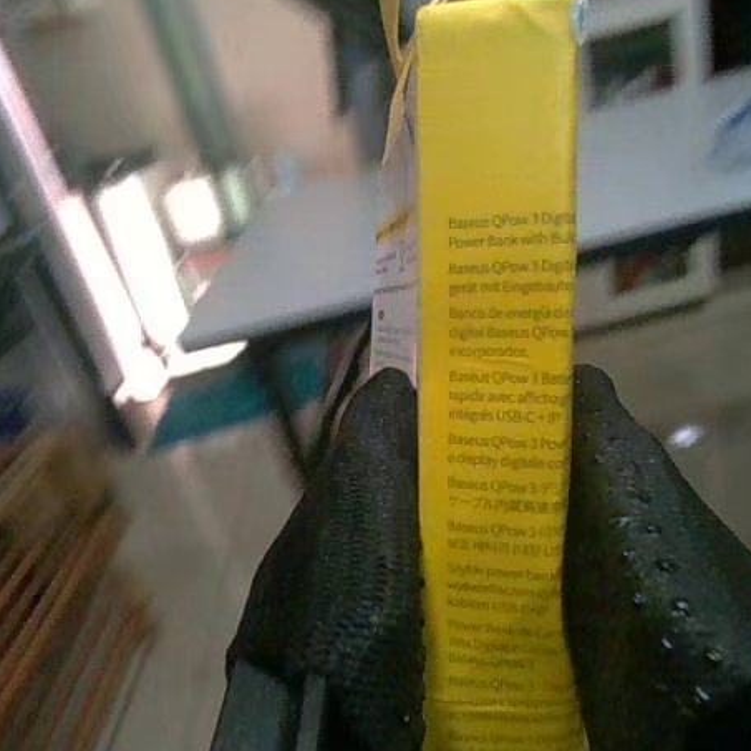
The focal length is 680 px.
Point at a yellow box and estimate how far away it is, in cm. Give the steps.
Location: (494, 57)
Opposite edges: (417, 371), (568, 372)
Size in pixels = √((568 − 417)² + (372 − 371)²) = 151 px
Actual size ≈ 1.6 cm
Distance = focal length × actual size / size in pixels = 680 × 1.6 / 151 = 7.2 cm
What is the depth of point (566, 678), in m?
0.069
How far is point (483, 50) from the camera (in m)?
0.069
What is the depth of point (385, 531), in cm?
6.2
